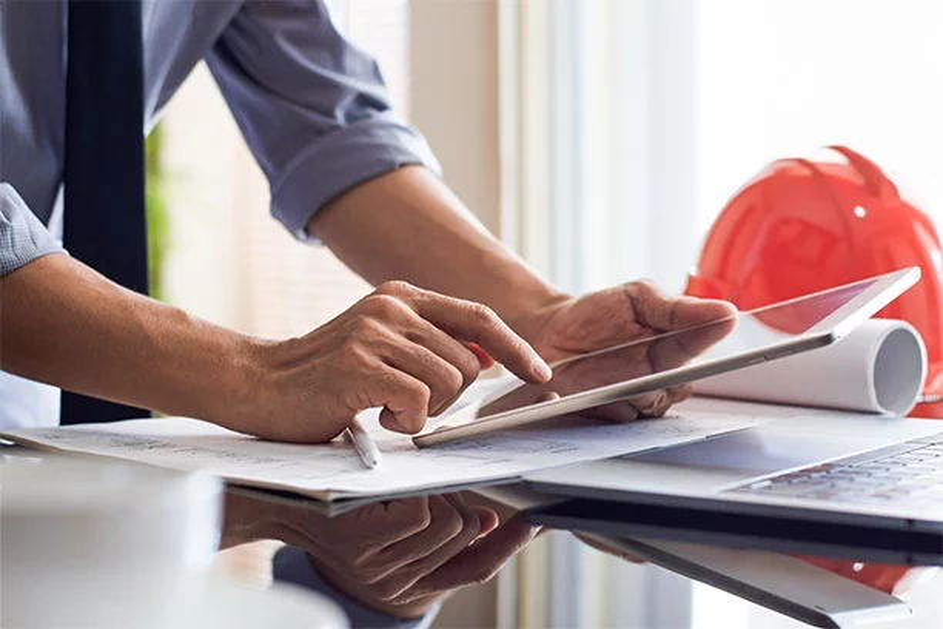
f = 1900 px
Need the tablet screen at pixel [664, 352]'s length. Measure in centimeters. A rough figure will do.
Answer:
21 cm
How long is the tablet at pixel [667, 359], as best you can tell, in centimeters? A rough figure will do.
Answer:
23 cm
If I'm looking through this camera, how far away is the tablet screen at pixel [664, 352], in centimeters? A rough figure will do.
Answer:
86 cm
